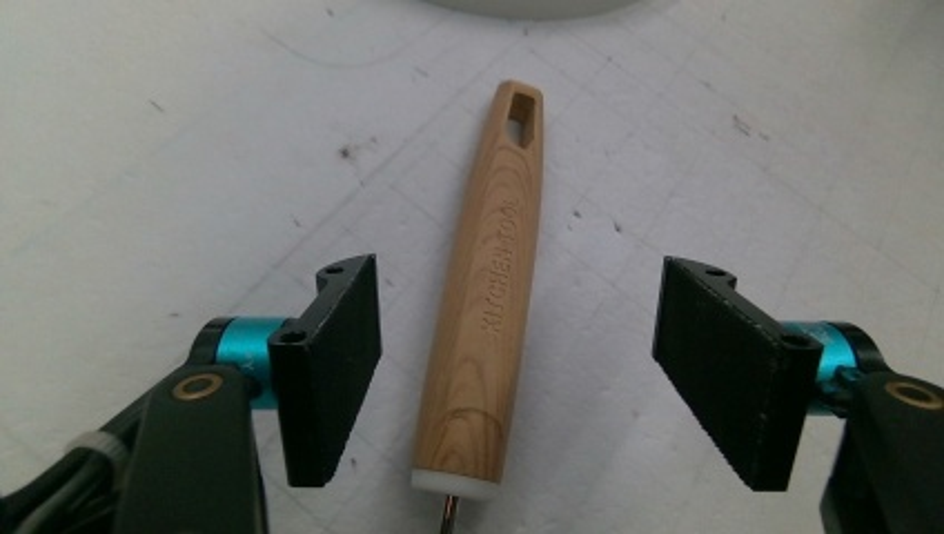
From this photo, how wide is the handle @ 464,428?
0.022 m.
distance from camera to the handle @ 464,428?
0.107 m.
